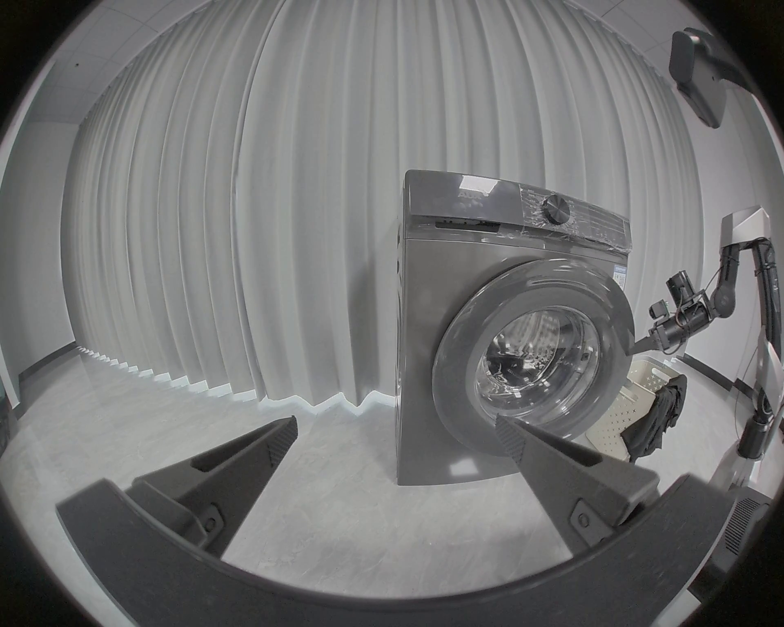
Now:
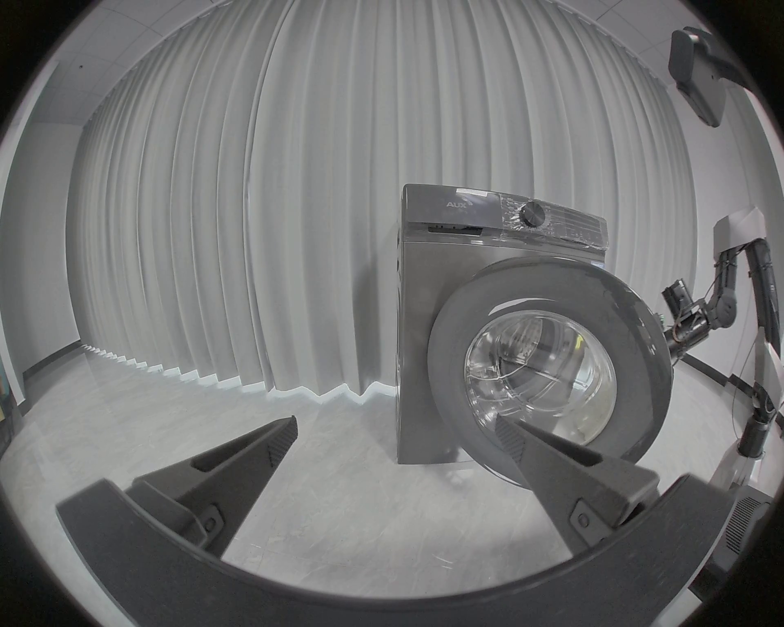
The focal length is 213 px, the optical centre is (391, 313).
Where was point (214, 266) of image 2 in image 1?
[203, 267]
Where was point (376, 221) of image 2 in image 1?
[374, 218]
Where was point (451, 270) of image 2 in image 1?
[462, 273]
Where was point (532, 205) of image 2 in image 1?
[555, 199]
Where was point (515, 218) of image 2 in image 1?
[537, 213]
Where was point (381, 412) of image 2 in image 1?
[379, 424]
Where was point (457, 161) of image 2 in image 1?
[462, 153]
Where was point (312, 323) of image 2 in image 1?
[304, 330]
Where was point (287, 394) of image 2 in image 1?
[280, 404]
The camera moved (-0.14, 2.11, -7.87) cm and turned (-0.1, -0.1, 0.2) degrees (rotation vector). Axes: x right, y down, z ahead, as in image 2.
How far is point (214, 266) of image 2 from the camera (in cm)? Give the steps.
Same point in image 1: (203, 267)
Lens distortion: too large to triangulate
Estimated depth: about 86.3 cm
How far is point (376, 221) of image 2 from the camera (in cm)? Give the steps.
Same point in image 1: (374, 218)
Lens distortion: small
Corrected for the turn = (374, 218) rotated by (0.1, 0.1, -0.2) degrees = (374, 218)
Disparity in y = 218 - 221 = -3 px, too small to triangulate
Estimated depth: about 87.3 cm
